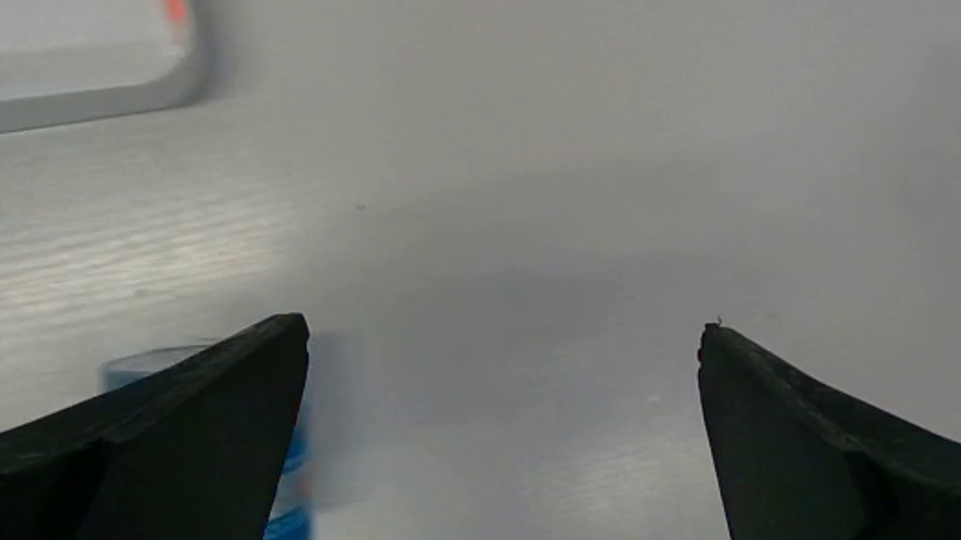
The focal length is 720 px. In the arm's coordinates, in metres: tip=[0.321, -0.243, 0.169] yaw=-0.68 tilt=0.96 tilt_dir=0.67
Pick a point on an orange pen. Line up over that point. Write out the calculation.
Orange pen: at (173, 10)
Where the gripper would land: (400, 311)
Error right in the picture ≈ -0.088 m
Error up in the picture ≈ 0.114 m
Picture right, in the arm's axes = (cos(yaw), sin(yaw)) = (cos(-0.68), sin(-0.68)) = (0.778, -0.629)
Picture up, in the arm's axes = (-sin(yaw), cos(yaw)) = (0.629, 0.778)
Move = error right × picture right + error up × picture up = -0.088 × (0.778, -0.629) + 0.114 × (0.629, 0.778) = (0.003, 0.144) m
New position = tip + move = (0.321, -0.243) + (0.003, 0.144) = (0.324, -0.099) m
Distance to move = √(0.003² + 0.144²) = 0.144 m
Already lined up (within 0.02 m)? 0.144 ≥ 0.02, so no
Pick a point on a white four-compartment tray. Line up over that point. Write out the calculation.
White four-compartment tray: at (68, 21)
Where the gripper would land: (400, 311)
Error right in the picture ≈ -0.123 m
Error up in the picture ≈ 0.106 m
Picture right, in the arm's axes = (cos(yaw), sin(yaw)) = (cos(-0.68), sin(-0.68)) = (0.778, -0.629)
Picture up, in the arm's axes = (-sin(yaw), cos(yaw)) = (0.629, 0.778)
Move = error right × picture right + error up × picture up = -0.123 × (0.778, -0.629) + 0.106 × (0.629, 0.778) = (-0.029, 0.160) m
New position = tip + move = (0.321, -0.243) + (-0.029, 0.160) = (0.292, -0.083) m
Distance to move = √((-0.029)² + 0.160²) = 0.163 m
Already lined up (within 0.02 m)? 0.163 ≥ 0.02, so no
